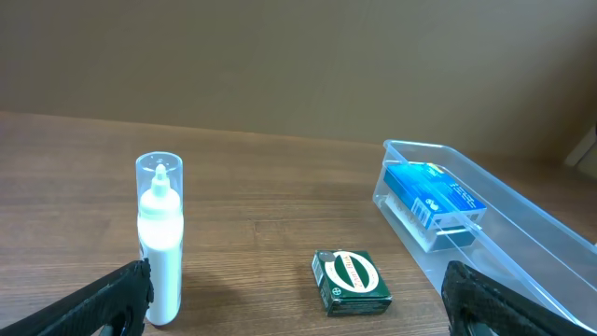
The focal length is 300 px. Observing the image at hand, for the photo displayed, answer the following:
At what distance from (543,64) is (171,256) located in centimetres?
85.6

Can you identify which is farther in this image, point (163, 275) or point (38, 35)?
point (38, 35)

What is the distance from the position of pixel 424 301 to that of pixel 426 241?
0.070 meters

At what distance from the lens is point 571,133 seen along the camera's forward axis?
0.831 metres

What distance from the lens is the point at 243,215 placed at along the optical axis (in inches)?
15.49

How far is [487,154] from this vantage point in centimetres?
80.5

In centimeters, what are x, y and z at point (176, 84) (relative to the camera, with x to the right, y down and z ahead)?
(-22.1, -15.2, 54.2)

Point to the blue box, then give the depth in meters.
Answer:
(434, 190), 0.385 meters

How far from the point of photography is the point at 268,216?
0.402 meters

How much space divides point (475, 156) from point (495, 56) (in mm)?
246

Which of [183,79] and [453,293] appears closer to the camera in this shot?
[453,293]

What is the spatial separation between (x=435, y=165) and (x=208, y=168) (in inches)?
13.63

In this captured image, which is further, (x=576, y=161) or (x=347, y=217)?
(x=576, y=161)

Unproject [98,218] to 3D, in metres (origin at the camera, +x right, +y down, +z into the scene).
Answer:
(-0.226, 0.056, 0.337)

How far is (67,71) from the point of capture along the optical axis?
0.494 meters

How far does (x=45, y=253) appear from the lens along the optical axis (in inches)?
11.19

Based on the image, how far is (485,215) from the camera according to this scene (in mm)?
418

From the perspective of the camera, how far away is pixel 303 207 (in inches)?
17.09

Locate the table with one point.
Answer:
[298,313]
